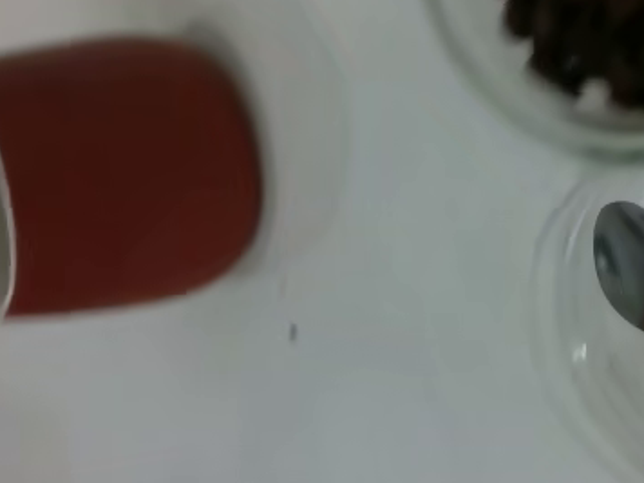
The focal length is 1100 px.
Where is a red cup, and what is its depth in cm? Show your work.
Position in the image: (94, 170)
Edge pixels: (72, 46), (116, 304)
Apparent size = √((116 - 72)² + (304 - 46)²) = 262 px
Actual size ≈ 8.6 cm
Depth = focal length × actual size / apparent size = 1100 × 8.6 / 262 = 36.1 cm
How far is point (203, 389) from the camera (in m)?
0.45
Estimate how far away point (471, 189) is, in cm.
30.1
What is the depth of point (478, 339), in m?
0.31
